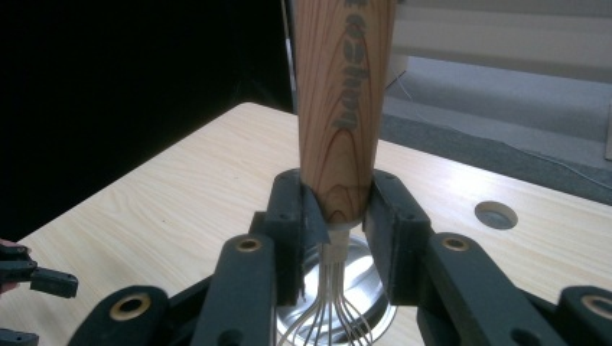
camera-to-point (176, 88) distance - 1200 millimetres
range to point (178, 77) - 1186 millimetres
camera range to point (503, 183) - 441 millimetres
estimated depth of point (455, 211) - 411 millimetres
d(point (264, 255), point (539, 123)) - 1997 millimetres
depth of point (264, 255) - 66 millimetres
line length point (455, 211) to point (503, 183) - 94 millimetres
